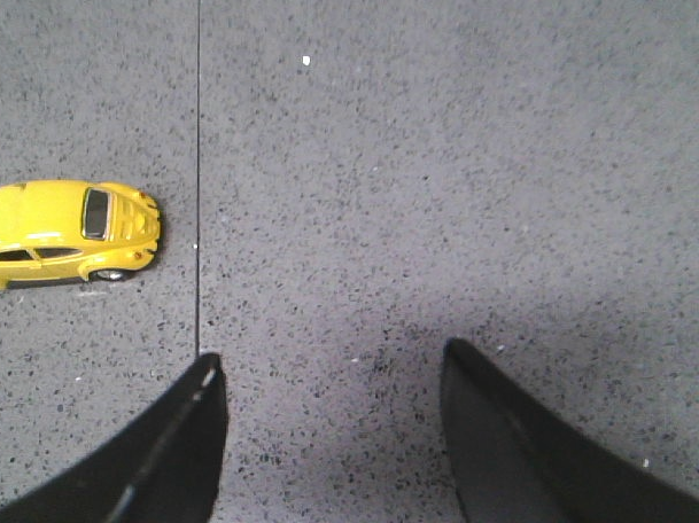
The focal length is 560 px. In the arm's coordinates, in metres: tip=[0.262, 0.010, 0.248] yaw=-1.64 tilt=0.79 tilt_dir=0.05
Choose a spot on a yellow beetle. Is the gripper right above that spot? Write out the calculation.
Yellow beetle: at (54, 229)
Where the gripper would land: (383, 443)
Gap right in the picture ≈ -0.141 m
Gap up in the picture ≈ 0.090 m
Picture right, in the arm's axes = (cos(yaw), sin(yaw)) = (cos(-1.64), sin(-1.64)) = (-0.069, -0.998)
Picture up, in the arm's axes = (-sin(yaw), cos(yaw)) = (0.998, -0.069)
Move = gap right × picture right + gap up × picture up = -0.141 × (-0.069, -0.998) + 0.090 × (0.998, -0.069) = (0.100, 0.135) m
Goal = tip + move = (0.262, 0.010) + (0.100, 0.135) = (0.362, 0.145) m
Distance to move = √(0.100² + 0.135²) = 0.168 m
Lined up (within 0.02 m)? 0.168 ≥ 0.02, so no
